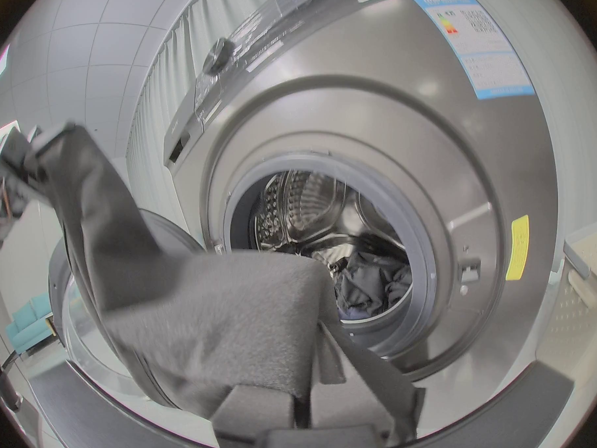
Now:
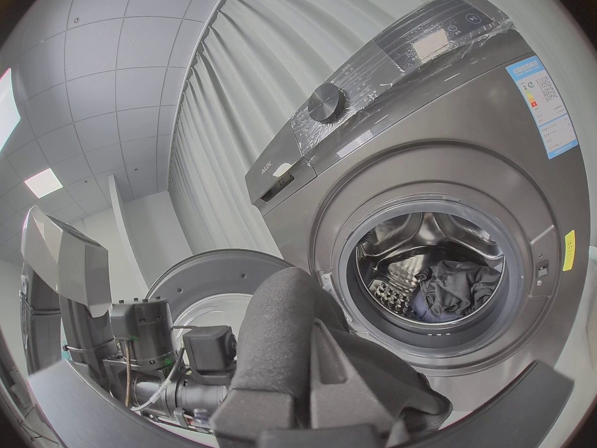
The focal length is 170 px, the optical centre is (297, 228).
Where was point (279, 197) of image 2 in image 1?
[181, 157]
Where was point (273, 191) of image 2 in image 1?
[177, 151]
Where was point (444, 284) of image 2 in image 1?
[352, 277]
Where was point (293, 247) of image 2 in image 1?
[192, 214]
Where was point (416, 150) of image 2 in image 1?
[288, 94]
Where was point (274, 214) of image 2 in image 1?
[178, 176]
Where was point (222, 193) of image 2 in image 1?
hidden
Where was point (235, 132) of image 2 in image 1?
hidden
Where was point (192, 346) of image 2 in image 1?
moved
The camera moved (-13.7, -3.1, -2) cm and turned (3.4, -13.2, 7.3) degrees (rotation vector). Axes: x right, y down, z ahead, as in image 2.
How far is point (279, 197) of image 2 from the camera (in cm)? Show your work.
Match in image 1: (181, 157)
Lens distortion: too large to triangulate
Depth by eye ≈ 36.1 cm
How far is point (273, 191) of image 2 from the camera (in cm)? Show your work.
Match in image 1: (177, 151)
Lens distortion: too large to triangulate
Depth by eye ≈ 36.2 cm
